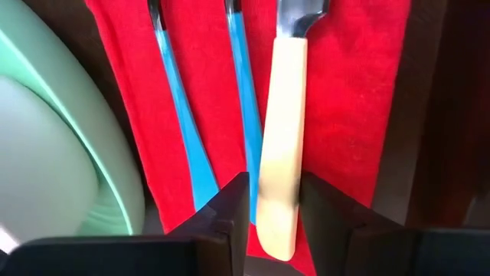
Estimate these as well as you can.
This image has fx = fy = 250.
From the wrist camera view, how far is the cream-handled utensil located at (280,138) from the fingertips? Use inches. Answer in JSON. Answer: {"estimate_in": 0.9}
